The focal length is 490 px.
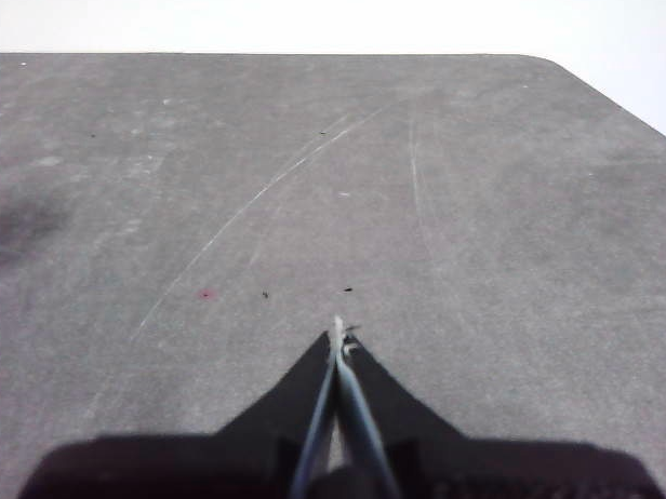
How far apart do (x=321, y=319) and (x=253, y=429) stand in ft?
0.687

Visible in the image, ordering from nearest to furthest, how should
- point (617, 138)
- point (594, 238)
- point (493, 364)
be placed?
point (493, 364), point (594, 238), point (617, 138)

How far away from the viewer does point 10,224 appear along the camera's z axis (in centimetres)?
35.2

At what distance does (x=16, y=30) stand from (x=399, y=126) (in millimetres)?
536

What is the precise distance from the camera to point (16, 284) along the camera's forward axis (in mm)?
302

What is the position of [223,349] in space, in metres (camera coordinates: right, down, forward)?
(-0.060, 0.055, 0.268)

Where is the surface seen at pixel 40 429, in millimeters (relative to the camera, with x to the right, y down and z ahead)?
(-134, 83, 226)

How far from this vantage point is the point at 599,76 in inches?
28.83

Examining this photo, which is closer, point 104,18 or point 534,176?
point 534,176

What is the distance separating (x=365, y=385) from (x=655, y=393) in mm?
228

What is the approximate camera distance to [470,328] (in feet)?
0.932

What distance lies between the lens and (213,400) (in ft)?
0.794

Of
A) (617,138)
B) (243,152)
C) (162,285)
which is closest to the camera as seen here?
(162,285)

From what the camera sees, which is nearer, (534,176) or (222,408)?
(222,408)

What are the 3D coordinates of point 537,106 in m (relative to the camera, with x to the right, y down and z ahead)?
(0.241, -0.168, 0.573)

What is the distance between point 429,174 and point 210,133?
0.219 m

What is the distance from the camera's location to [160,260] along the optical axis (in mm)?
325

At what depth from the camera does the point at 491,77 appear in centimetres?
65.6

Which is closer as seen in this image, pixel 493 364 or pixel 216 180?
pixel 493 364

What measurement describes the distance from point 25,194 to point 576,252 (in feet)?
1.365

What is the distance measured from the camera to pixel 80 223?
1.169 feet

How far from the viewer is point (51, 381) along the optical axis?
0.809 feet

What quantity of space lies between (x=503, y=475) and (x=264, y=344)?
0.746 ft
